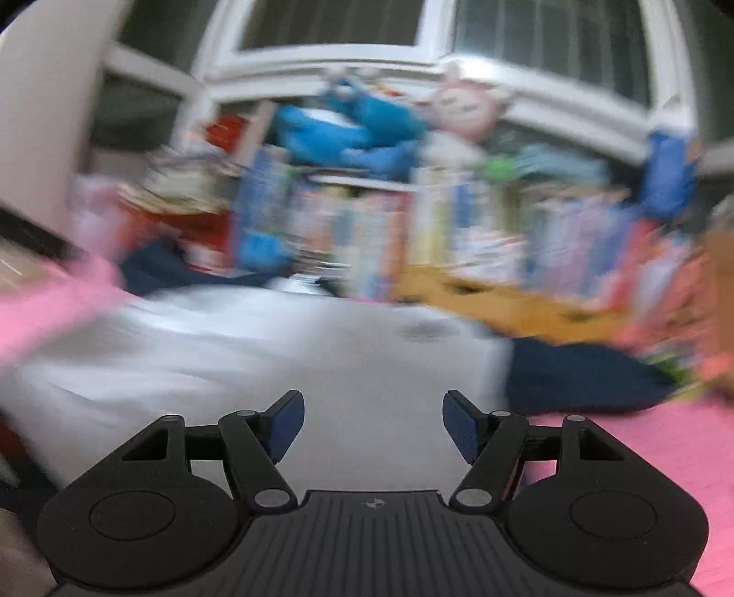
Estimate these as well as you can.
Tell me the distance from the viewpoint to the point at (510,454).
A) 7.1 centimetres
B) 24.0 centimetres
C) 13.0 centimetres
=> A) 7.1 centimetres
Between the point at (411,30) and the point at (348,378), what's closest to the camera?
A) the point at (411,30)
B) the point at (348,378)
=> B) the point at (348,378)
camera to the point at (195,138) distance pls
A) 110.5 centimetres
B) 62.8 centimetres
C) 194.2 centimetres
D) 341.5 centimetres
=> B) 62.8 centimetres
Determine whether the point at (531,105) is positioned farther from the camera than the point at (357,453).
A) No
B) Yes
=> B) Yes
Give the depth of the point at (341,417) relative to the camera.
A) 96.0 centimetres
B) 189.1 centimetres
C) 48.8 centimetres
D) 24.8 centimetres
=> D) 24.8 centimetres
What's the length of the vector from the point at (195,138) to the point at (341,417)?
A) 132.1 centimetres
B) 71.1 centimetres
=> B) 71.1 centimetres
